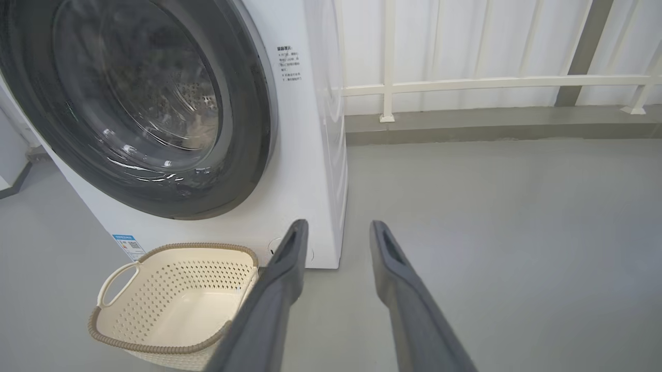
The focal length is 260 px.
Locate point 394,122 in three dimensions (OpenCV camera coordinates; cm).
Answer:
(30.1, -27.9, 118.1)

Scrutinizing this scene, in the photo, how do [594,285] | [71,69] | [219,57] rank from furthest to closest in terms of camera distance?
[594,285]
[71,69]
[219,57]

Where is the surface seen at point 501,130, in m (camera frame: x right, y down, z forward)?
(0.803, -0.242, 1.176)

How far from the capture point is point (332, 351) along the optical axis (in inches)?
17.99

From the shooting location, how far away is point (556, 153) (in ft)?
3.227

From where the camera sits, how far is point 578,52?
102.2cm

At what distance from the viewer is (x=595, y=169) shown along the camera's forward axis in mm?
857

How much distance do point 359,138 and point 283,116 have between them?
30.29 inches

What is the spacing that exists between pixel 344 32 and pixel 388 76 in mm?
252

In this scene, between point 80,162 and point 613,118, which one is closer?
point 80,162

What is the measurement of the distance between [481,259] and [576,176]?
572mm

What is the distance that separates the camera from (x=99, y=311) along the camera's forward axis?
43.4cm

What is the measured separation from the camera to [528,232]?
0.648m

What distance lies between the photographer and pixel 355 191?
0.885m

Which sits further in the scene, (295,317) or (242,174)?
(295,317)

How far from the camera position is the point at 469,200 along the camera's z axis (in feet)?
2.590

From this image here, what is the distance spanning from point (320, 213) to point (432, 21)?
977 mm
